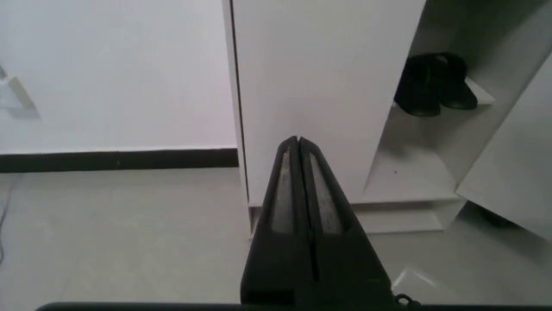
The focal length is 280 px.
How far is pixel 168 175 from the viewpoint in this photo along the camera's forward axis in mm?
912

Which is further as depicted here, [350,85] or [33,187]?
[33,187]

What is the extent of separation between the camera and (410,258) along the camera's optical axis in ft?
2.398

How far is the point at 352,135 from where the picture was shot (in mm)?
525

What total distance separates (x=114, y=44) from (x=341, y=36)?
56.6cm

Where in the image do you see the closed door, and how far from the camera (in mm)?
[328,78], 443 mm

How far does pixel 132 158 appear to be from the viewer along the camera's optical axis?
0.896 m

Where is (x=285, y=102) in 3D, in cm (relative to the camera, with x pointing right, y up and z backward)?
(1.9, 9.2, -46.3)

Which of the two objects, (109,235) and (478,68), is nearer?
(478,68)

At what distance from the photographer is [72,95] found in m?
0.759

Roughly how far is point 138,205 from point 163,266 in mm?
222

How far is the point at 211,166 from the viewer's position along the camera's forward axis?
0.930 m

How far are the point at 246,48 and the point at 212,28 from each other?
32.4 centimetres

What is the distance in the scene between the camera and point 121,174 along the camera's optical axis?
2.997 feet

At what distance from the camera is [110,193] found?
2.826 feet

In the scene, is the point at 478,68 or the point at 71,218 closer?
the point at 478,68

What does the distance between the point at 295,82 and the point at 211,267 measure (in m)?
0.507

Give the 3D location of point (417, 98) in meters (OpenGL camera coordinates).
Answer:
(0.282, 0.119, -0.552)
